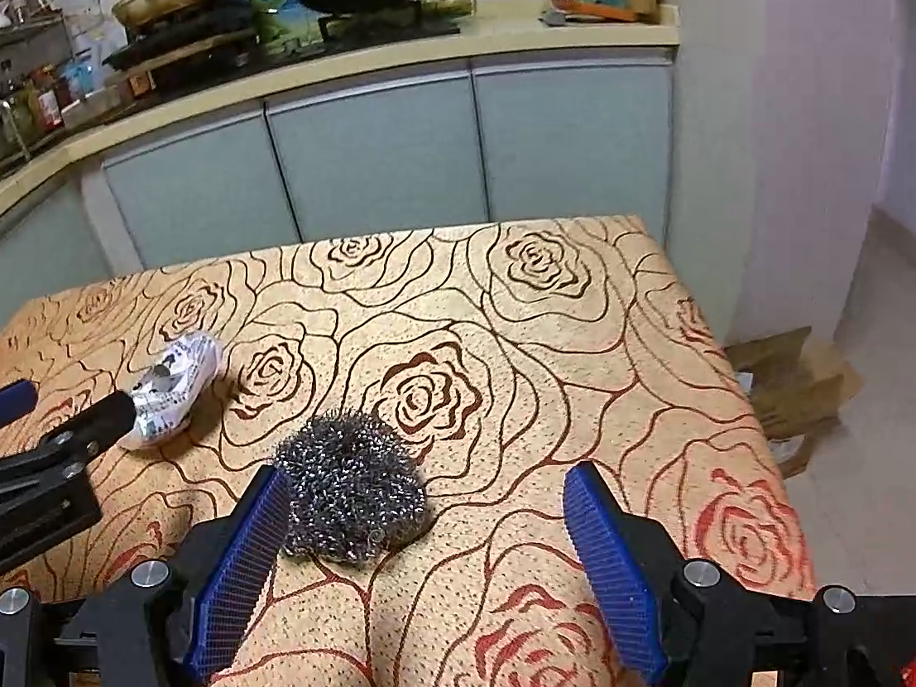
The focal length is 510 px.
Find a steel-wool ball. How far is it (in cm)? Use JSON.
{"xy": [352, 496], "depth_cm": 18.0}
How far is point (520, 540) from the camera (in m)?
0.189
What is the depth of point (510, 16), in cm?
101.9
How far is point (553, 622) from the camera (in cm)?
16.0
